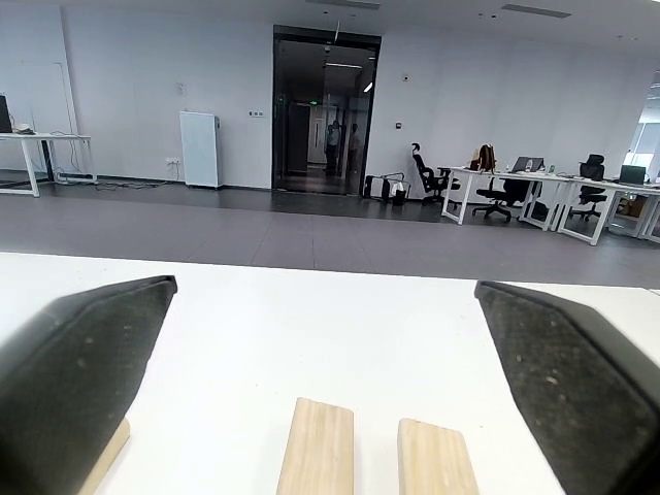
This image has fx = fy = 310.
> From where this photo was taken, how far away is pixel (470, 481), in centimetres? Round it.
The depth is 15 centimetres.
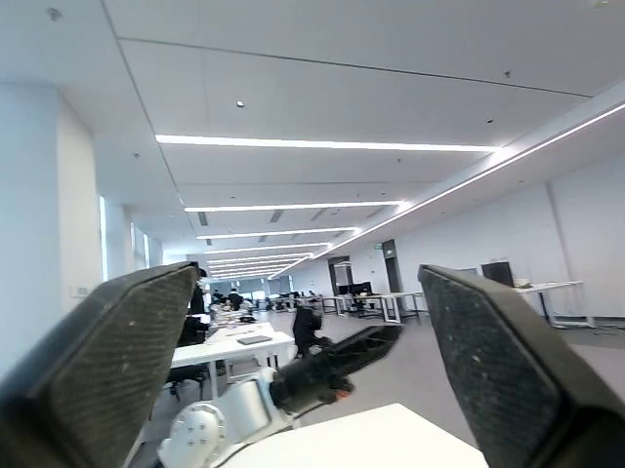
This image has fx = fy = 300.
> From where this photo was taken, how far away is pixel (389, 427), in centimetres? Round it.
The depth is 73 centimetres.
